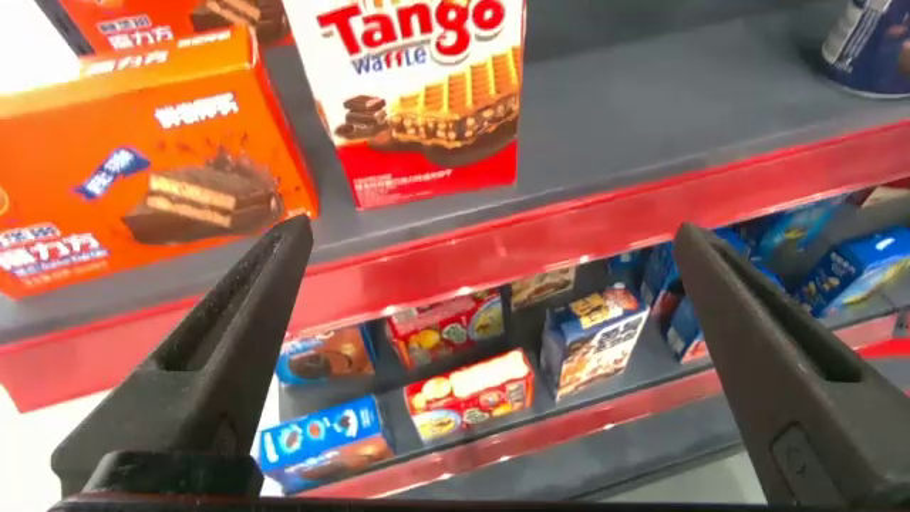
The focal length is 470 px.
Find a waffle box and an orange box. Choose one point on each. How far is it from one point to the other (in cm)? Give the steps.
Waffle box: pixel (413, 61), depth ≈ 20.3 cm
Orange box: pixel (152, 169), depth ≈ 21.3 cm
Offset across the image ≈ 12.9 cm
Depth offset = 21.3 − 20.3 = 1.0 cm
Distance = √(offset across the image² + depth offset²) = √(12.9² + 1.0²) = 12.9 cm
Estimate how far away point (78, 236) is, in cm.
23.1
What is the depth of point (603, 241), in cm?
28.0
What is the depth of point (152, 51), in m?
0.199
